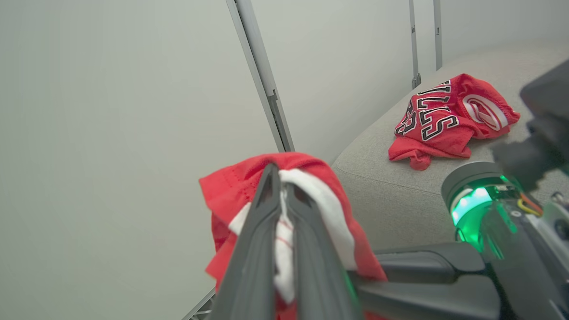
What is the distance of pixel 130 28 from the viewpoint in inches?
18.43

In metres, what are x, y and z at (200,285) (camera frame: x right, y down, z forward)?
(-0.232, 0.350, 0.662)

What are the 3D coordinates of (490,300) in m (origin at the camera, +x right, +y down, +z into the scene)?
(0.074, 0.051, 0.080)

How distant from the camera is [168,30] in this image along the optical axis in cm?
51.5

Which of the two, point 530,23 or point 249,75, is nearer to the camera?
point 249,75

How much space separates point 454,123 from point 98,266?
0.746m

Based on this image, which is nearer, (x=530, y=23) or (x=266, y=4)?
(x=266, y=4)

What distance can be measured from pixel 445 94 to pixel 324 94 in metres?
0.522

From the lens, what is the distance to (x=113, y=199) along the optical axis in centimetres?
49.5

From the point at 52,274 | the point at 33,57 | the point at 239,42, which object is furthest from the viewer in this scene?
the point at 239,42

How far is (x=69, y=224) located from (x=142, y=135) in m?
0.217

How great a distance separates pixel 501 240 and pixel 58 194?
2.018ft

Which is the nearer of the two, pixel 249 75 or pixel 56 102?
pixel 56 102

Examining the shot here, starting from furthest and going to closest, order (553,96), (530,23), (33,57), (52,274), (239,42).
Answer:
(530,23)
(239,42)
(52,274)
(33,57)
(553,96)

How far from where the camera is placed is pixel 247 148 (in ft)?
2.312

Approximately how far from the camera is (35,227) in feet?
1.361

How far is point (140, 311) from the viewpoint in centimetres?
56.1

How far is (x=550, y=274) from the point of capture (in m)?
0.074

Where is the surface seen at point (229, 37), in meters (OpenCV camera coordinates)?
(-0.143, -0.324, 0.614)

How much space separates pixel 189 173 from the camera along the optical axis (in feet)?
1.961

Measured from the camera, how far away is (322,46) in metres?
0.846

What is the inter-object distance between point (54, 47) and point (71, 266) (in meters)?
0.413
